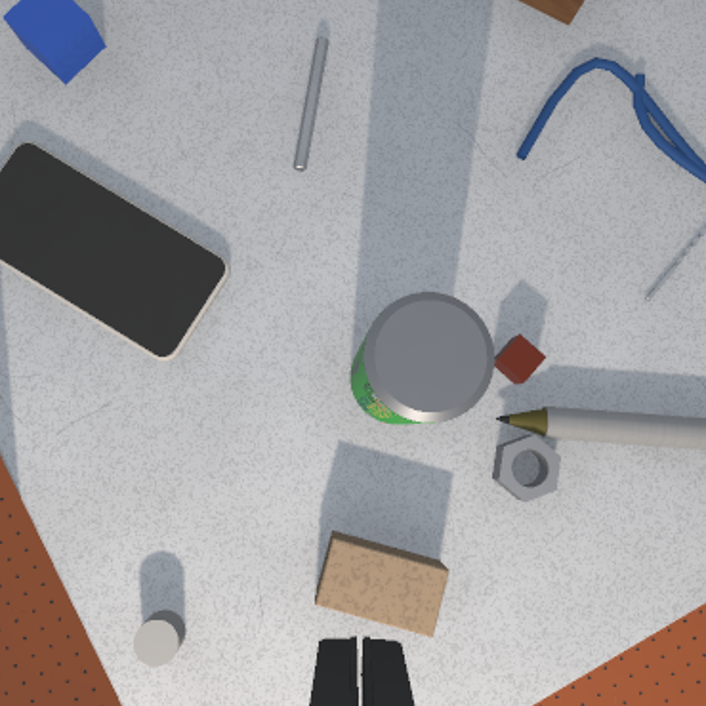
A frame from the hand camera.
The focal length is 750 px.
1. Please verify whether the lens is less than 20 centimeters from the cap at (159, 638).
no
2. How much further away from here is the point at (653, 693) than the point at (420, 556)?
65.3 centimeters
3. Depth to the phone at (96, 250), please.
42.1 centimeters
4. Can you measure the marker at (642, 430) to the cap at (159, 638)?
28.2 centimeters
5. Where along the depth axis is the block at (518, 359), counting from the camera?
41.6 centimeters
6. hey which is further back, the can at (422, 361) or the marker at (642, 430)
the marker
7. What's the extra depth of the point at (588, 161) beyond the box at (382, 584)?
6.1 centimeters
